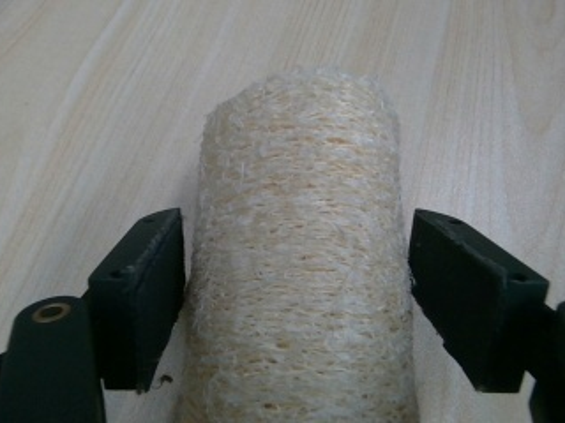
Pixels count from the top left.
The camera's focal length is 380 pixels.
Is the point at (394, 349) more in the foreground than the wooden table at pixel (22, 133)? Yes
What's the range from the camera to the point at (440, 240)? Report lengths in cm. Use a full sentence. The camera is separated from the point at (440, 240) by 8.3cm.
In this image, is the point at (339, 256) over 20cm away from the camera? No
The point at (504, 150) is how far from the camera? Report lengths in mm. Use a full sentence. The point at (504, 150) is at a depth of 132mm.
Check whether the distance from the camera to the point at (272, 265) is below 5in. Yes
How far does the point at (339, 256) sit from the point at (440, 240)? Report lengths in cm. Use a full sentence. Going straight from the point at (440, 240) to the point at (339, 256) covers 2.8cm.
